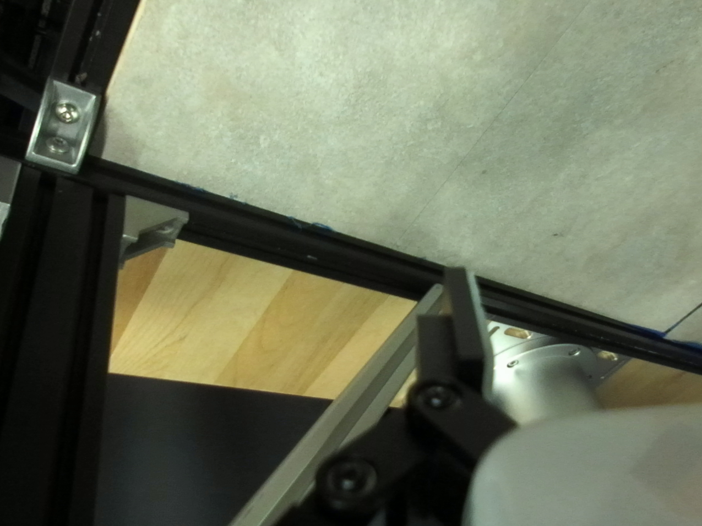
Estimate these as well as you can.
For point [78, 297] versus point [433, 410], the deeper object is point [78, 297].
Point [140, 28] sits 234 mm from the camera.
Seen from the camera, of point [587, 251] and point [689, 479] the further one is point [587, 251].
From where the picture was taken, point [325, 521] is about 92 mm away.
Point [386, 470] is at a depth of 97 mm.
